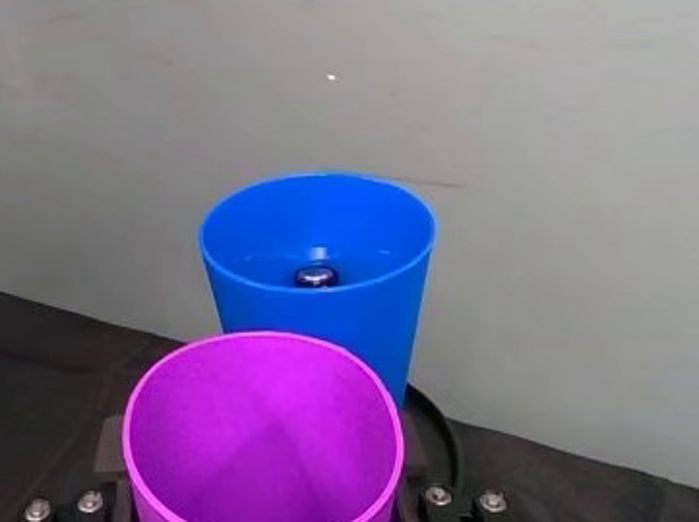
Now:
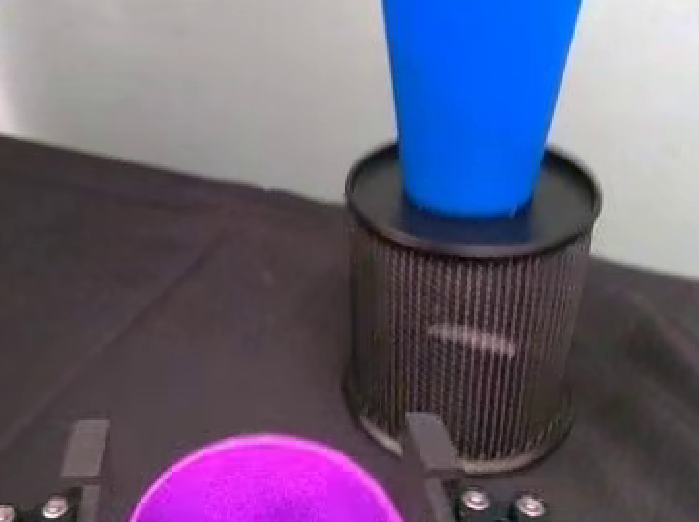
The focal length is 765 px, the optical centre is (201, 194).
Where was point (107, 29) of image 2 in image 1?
[16, 101]
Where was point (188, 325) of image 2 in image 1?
out of view
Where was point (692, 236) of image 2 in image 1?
[615, 315]
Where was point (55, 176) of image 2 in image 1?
out of view
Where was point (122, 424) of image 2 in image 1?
out of view
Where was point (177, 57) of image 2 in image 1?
[89, 130]
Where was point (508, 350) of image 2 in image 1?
out of view
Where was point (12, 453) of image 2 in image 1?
out of view
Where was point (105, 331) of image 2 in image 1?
out of view
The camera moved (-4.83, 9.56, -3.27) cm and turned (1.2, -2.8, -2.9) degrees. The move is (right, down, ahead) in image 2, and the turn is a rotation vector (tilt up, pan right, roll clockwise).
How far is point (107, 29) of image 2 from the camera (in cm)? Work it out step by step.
In image 1: (16, 101)
Lens distortion: small
Without the rotation = (16, 101) rotated by (-1.2, 2.8, 2.9) degrees = (60, 110)
Shift in y = 110 - 29 = 81 px
Pixels from centre = 110 - 194 = -84 px
Depth = (focal length × move down - pixels from centre × move ahead) / shift = (765 × 9.56 - (-84) × (-3.27)) / 81 = (7313.4 - 274.68) / 81 = 7038.72 / 81 = 86.9 cm
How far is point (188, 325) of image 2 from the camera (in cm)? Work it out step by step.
In image 1: out of view, so can't triangulate
Depth by eye ≈ 36.8 cm
